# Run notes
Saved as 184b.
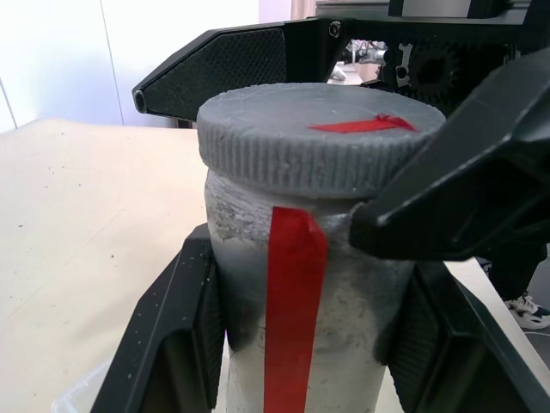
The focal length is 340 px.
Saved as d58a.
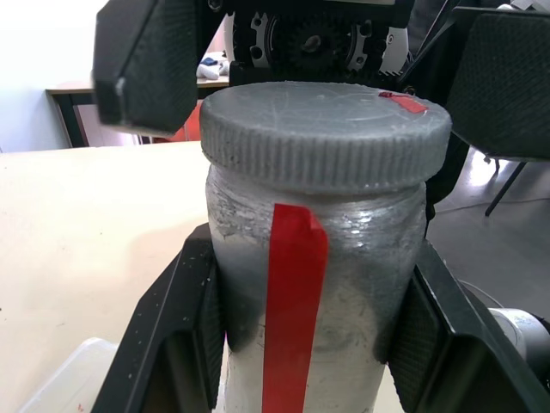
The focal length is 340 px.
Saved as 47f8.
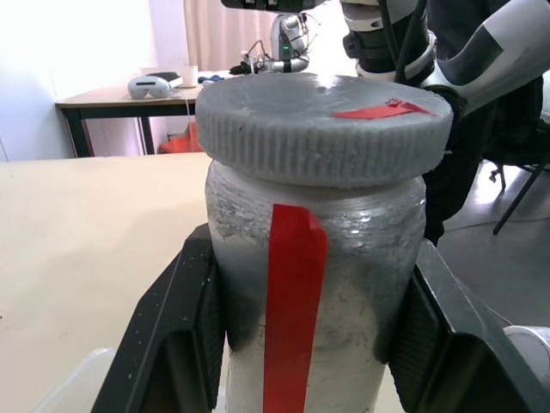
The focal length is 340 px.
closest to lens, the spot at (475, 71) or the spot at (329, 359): The spot at (329, 359)
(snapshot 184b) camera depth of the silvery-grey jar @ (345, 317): 63 mm
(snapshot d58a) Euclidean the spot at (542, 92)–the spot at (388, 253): 42 mm
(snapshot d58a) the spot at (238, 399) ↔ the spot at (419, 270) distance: 54 mm
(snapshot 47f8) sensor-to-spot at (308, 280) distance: 60 mm
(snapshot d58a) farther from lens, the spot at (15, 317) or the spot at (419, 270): The spot at (15, 317)
